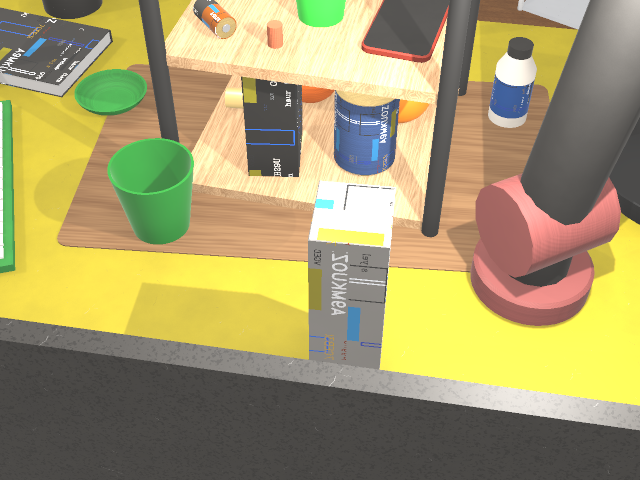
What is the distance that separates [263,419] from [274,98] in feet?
1.36

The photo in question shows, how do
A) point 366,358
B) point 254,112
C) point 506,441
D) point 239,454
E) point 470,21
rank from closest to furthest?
point 506,441 < point 239,454 < point 366,358 < point 254,112 < point 470,21

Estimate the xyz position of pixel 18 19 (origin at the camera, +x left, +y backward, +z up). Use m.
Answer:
(0.436, -1.254, 0.319)

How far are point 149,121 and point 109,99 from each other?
7.1 centimetres

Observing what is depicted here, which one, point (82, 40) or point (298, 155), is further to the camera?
point (82, 40)

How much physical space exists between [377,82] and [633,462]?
0.43 metres

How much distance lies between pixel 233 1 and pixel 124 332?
384 mm

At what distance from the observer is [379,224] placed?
27.31 inches

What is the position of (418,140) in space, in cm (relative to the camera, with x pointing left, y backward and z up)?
(-12.2, -107.4, 12.3)

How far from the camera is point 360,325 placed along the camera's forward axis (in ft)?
2.46

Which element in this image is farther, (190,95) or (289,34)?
(190,95)

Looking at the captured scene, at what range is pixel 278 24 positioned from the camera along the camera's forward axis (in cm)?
88.9

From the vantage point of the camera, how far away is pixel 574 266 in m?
0.90

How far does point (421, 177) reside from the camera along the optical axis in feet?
3.37

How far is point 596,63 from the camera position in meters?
0.66

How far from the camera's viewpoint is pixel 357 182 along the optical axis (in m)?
1.02

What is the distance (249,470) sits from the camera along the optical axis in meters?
0.71
